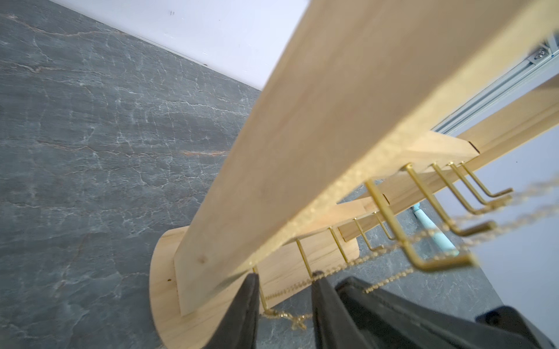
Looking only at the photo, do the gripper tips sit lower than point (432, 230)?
Yes.
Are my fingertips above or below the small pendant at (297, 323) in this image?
Above.
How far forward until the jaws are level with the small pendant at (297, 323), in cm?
4.7 centimetres.
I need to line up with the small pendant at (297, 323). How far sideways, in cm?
1.6 centimetres to the right.
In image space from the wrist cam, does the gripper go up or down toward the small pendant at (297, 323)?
Down.
